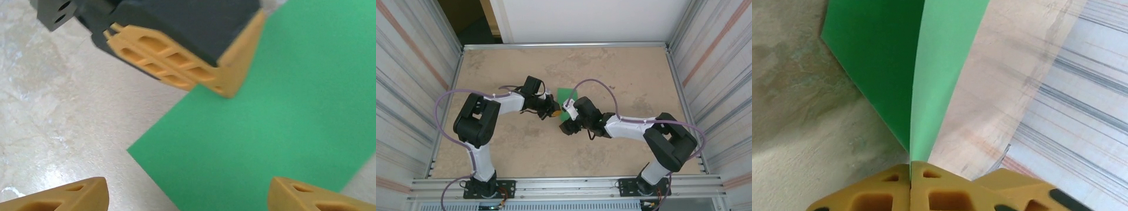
How far do you have to raise or lower the gripper, in its own frame, to point straight at the sheet at [896, 30], in centimeters? Return JSON. Count up as positive.
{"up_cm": 5.2}
Which direction and how far sideways to align the fingertips with the sheet at [896, 30], in centimeters? Return JSON. Positive means left.
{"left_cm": 0.4}
Find the distance between the sheet at [896, 30] and the camera. [centimeters] Return JSON.
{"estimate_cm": 7.1}
